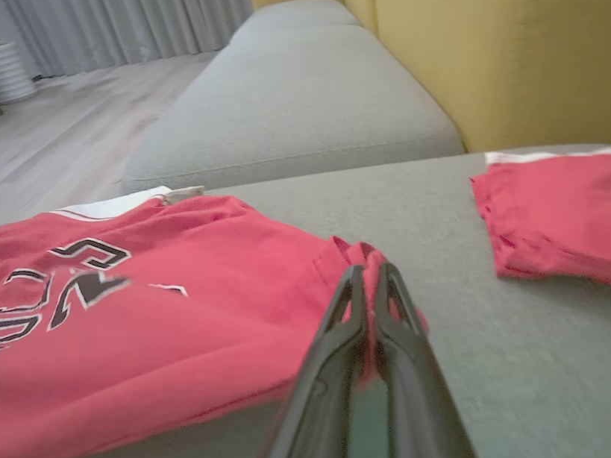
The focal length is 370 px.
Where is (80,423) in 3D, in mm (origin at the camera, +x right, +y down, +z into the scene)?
(-88, 77, 154)

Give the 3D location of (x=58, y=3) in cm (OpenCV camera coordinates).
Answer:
(-197.8, -182.1, 331.0)

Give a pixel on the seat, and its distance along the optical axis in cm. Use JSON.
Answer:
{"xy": [574, 356], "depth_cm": 17.6}

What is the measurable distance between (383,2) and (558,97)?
957mm

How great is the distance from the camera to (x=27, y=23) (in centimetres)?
338.3

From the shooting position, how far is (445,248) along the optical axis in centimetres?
26.5

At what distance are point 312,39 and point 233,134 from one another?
0.677 meters

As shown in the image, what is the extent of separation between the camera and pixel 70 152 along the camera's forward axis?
1.837 meters

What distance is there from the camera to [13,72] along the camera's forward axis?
2908 mm

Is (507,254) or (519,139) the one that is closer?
(507,254)

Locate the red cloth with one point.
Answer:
[369, 258]

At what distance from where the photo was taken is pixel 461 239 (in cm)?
26.9

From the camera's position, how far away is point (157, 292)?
0.208m

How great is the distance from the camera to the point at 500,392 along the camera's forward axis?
17.1 centimetres

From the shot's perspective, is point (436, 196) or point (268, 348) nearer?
point (268, 348)

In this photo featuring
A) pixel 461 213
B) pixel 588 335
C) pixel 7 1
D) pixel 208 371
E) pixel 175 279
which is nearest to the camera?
pixel 208 371

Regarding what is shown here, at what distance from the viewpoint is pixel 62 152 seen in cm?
185.5

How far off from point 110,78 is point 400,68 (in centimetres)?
296.6

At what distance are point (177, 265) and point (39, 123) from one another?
262.2 centimetres
